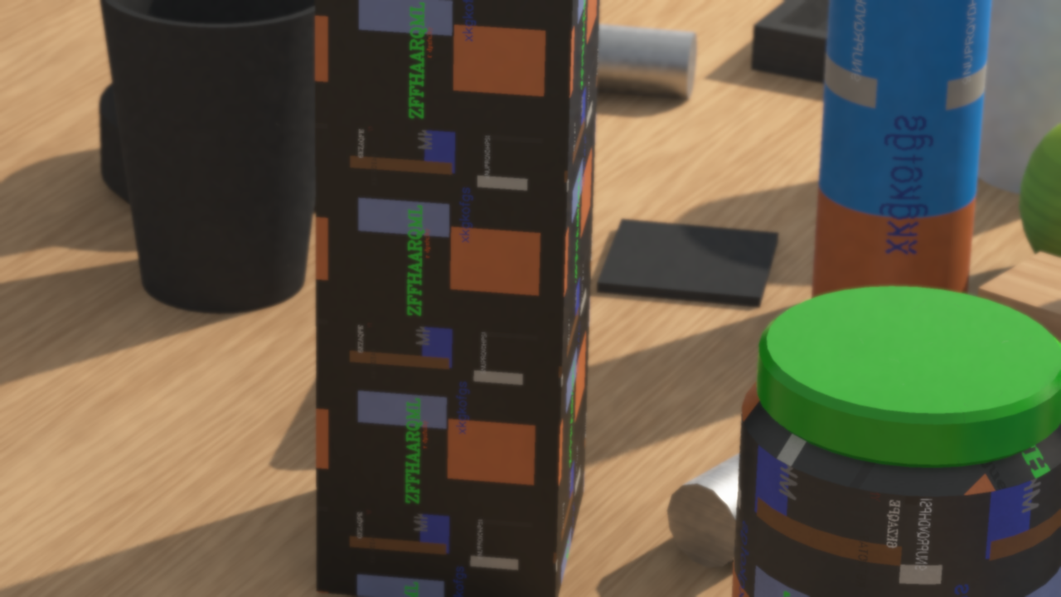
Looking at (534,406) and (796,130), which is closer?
(534,406)

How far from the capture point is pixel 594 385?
1.176 meters

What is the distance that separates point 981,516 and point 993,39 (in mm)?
459

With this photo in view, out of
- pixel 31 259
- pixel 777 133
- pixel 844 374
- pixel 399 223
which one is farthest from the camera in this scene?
pixel 777 133

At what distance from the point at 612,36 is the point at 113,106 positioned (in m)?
0.214

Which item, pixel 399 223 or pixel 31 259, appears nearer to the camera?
pixel 399 223

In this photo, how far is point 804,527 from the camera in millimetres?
890

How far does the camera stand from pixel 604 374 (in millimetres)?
1185

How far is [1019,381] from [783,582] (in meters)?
0.078

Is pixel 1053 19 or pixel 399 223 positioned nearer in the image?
pixel 399 223

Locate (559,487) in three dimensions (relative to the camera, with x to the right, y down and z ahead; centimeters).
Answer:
(0.8, 5.4, 102.6)

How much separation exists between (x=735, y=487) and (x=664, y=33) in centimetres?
37.9

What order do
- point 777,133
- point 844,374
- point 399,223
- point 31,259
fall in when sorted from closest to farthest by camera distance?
point 844,374 < point 399,223 < point 31,259 < point 777,133

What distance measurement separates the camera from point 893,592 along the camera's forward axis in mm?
886

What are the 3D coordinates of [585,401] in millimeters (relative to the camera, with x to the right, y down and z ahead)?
(17, 31, 1090)

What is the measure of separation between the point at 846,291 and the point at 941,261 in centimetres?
26.7

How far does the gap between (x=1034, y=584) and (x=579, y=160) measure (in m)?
0.195

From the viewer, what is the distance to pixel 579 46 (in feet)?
3.245

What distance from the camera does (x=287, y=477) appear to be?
111.3cm

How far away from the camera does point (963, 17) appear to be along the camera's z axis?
3.806 feet

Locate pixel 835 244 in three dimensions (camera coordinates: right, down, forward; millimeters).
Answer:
(102, -18, 1201)

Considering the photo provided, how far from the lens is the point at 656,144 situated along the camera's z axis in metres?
1.368

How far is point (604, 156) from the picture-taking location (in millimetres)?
1357
